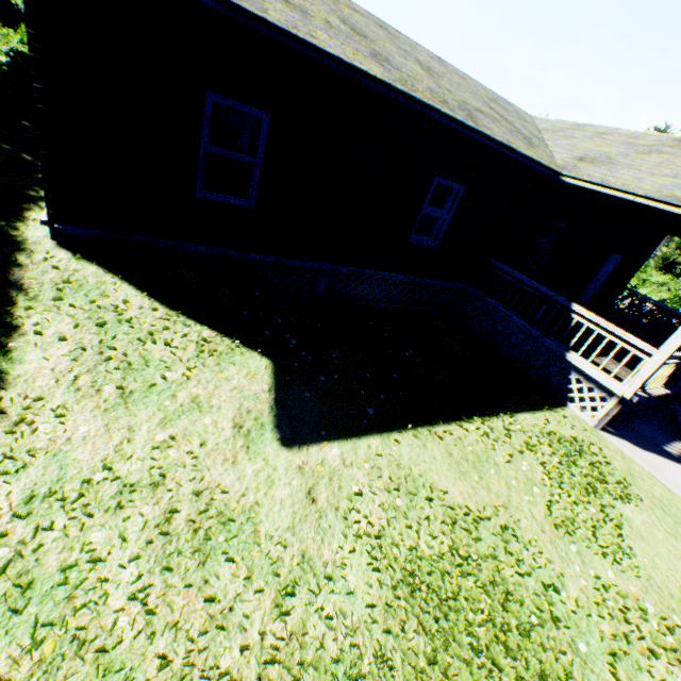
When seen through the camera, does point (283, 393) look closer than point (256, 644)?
No

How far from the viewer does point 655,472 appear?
6.93m

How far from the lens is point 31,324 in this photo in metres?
4.40

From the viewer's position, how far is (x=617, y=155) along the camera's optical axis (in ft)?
28.8

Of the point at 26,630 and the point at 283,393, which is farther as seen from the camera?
the point at 283,393

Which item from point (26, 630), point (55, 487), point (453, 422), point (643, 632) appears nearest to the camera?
point (26, 630)

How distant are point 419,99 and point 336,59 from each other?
1503mm

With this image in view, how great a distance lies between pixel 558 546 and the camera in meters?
4.59

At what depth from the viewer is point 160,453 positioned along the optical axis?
12.3ft

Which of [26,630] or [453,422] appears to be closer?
[26,630]

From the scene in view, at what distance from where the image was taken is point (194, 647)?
2645 mm

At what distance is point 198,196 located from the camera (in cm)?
603

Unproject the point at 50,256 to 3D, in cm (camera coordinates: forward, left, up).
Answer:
(532, 453, 131)

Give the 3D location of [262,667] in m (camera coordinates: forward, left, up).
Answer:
(2.67, 0.61, -2.57)

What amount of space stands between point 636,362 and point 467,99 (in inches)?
333

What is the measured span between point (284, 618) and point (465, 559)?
2209 millimetres

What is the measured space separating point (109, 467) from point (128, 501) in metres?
0.41

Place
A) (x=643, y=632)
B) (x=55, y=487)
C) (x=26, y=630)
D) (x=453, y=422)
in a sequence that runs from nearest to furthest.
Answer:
1. (x=26, y=630)
2. (x=55, y=487)
3. (x=643, y=632)
4. (x=453, y=422)

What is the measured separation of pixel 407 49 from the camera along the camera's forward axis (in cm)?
864

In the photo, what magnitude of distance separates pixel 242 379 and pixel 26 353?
8.30ft

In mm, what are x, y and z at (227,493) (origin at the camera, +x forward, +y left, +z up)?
(3680, 1225, -1650)

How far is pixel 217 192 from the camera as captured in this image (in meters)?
10.7

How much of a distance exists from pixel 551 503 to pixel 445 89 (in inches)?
325
